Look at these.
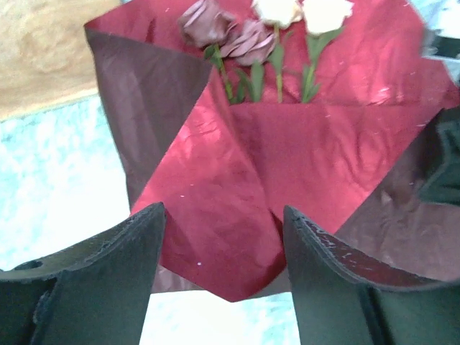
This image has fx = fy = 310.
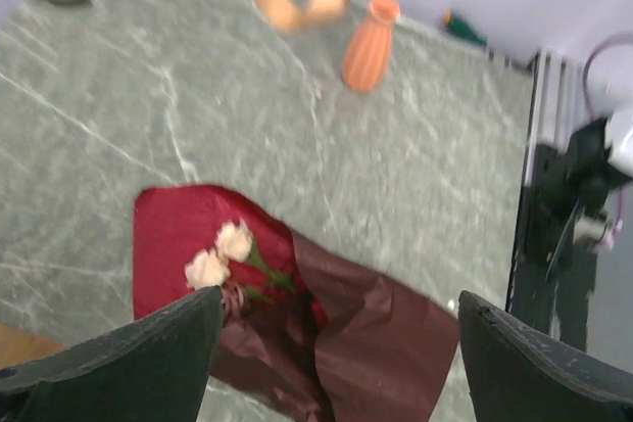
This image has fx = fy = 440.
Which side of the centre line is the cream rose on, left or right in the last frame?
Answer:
left
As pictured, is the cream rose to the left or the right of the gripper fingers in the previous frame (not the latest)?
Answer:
right
